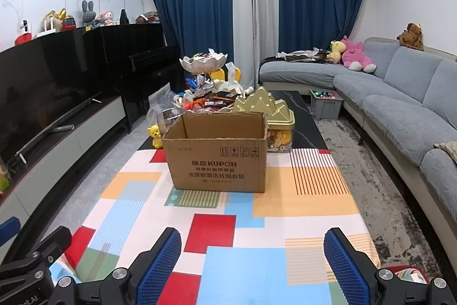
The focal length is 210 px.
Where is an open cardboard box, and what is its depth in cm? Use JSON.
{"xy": [216, 152], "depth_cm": 46.0}
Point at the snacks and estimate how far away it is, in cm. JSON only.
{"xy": [211, 99], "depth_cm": 73.5}
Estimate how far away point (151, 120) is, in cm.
74.7
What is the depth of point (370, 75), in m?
1.92
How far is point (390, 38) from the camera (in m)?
1.89
